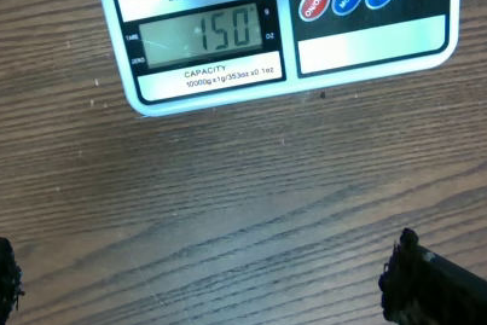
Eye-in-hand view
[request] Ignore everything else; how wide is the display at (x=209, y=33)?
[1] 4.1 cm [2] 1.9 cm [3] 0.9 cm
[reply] [2] 1.9 cm
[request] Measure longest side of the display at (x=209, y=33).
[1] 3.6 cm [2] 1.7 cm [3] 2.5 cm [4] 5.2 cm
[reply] [4] 5.2 cm
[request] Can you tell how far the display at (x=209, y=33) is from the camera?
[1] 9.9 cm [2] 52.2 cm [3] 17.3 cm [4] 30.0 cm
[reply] [3] 17.3 cm
